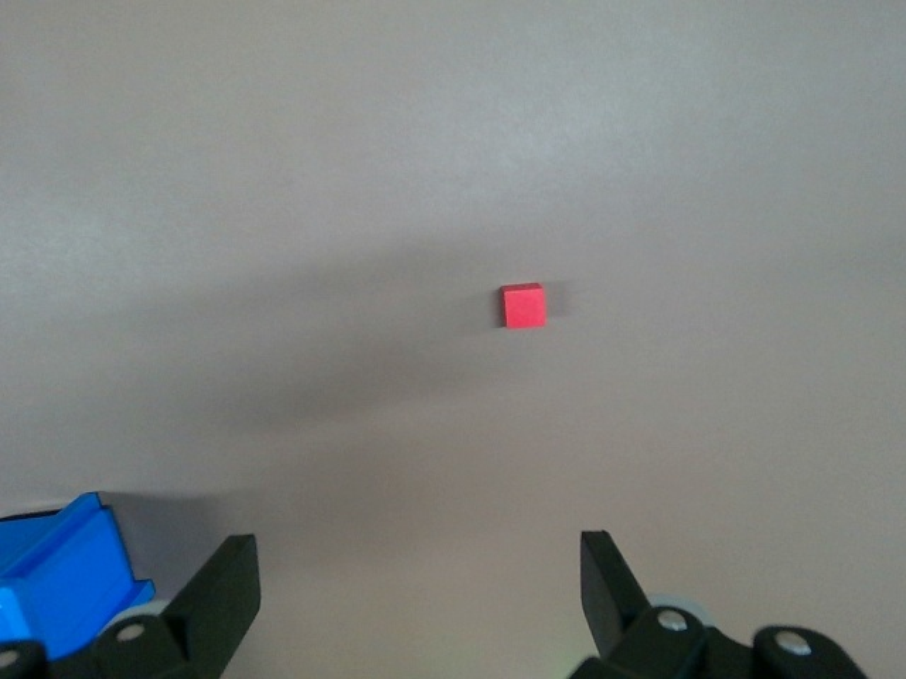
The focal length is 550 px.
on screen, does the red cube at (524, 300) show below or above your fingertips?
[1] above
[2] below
1
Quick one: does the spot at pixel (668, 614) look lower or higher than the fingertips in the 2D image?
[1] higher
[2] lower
2
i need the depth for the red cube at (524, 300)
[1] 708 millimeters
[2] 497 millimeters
2
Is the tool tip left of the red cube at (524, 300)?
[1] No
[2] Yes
2
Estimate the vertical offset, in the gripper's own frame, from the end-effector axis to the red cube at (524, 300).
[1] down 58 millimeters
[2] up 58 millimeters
2
